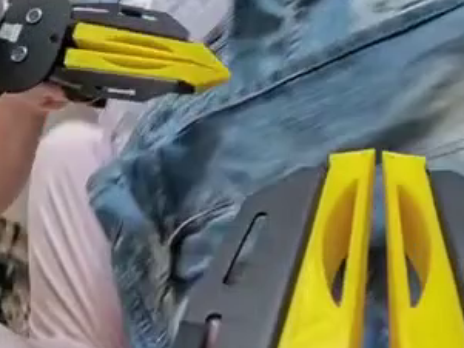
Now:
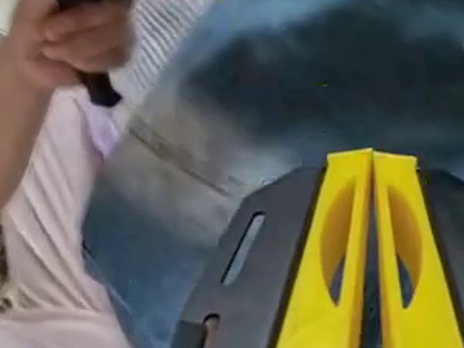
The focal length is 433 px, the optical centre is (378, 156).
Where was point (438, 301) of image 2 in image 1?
moved
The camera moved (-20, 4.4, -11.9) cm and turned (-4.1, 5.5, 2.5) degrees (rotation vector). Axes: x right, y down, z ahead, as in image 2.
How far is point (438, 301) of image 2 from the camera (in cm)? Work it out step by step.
In image 1: it moved, so can't triangulate
Depth: about 7.6 cm
